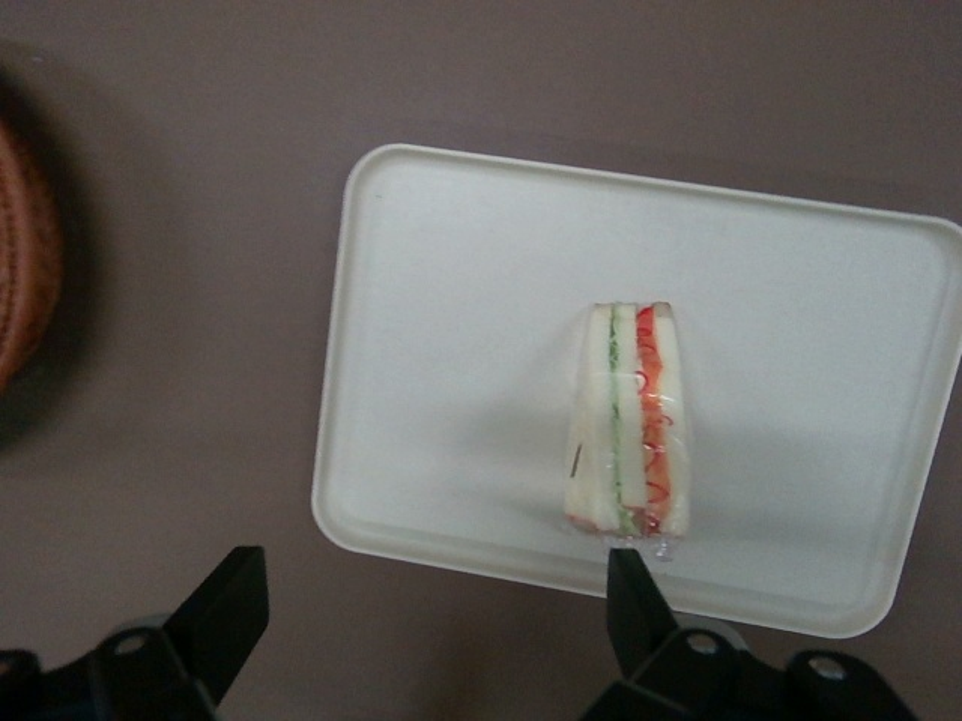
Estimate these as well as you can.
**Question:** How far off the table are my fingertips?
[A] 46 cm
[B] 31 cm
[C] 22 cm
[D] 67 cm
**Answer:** C

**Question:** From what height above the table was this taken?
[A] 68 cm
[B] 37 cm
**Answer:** B

